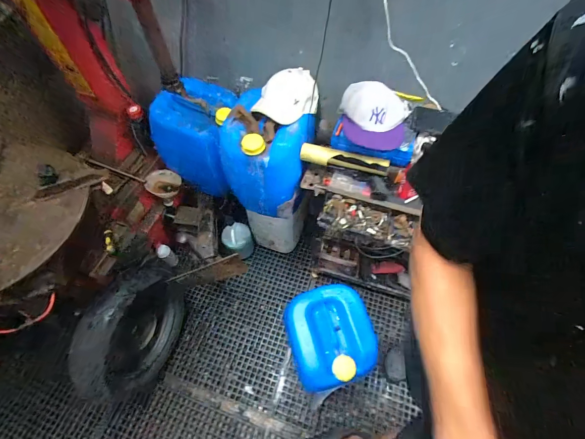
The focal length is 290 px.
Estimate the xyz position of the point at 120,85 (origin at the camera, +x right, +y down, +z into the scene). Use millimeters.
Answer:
(-639, -499, 1065)

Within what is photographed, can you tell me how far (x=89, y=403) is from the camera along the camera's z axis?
1.25m

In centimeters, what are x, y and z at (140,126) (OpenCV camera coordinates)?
(-62.0, -37.7, 117.0)

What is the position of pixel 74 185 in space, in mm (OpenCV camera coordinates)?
(-700, -108, 923)

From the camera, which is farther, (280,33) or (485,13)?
(280,33)

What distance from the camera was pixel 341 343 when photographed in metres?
0.98

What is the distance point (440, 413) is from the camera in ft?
1.00

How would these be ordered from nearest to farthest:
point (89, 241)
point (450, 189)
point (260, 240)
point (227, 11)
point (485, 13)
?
point (450, 189) < point (485, 13) < point (227, 11) < point (89, 241) < point (260, 240)

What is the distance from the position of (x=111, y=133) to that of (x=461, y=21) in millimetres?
1280

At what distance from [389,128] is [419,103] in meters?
0.15

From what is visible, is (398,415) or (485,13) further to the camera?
(398,415)

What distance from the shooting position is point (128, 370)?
1.20m

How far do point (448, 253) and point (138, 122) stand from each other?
1.22 m

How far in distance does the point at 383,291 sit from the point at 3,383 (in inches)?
68.37

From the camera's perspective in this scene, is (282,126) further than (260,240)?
No

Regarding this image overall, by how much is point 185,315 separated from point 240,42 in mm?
1188

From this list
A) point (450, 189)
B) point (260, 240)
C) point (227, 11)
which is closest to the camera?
point (450, 189)

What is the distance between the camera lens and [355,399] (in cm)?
122.5

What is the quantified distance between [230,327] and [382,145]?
107.8 cm

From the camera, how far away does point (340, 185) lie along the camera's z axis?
0.93 metres

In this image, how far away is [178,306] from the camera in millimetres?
1364

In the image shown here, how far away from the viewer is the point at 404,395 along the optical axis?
121.1 cm

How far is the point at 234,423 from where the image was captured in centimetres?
119.7
